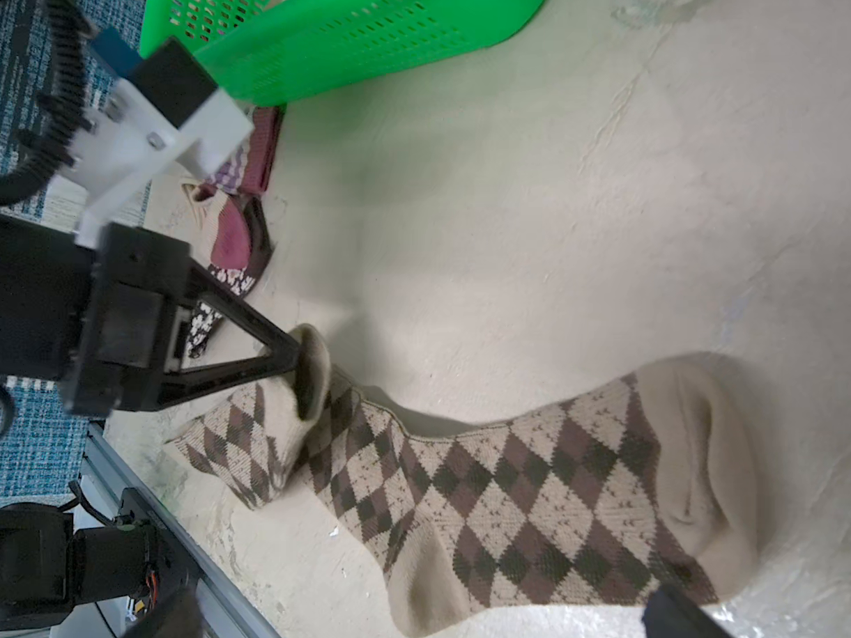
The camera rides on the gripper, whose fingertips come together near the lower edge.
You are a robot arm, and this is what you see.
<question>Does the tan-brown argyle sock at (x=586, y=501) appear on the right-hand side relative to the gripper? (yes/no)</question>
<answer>Yes</answer>
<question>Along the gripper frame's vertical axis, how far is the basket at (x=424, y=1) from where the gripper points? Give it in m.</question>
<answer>Move 0.13 m up.</answer>
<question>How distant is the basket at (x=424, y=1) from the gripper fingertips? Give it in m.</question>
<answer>Estimated at 0.24 m.</answer>
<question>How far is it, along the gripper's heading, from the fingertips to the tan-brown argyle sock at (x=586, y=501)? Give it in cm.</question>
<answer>Around 9 cm to go.</answer>
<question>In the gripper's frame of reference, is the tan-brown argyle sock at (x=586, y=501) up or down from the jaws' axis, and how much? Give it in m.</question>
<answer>Shift 0.05 m down.</answer>
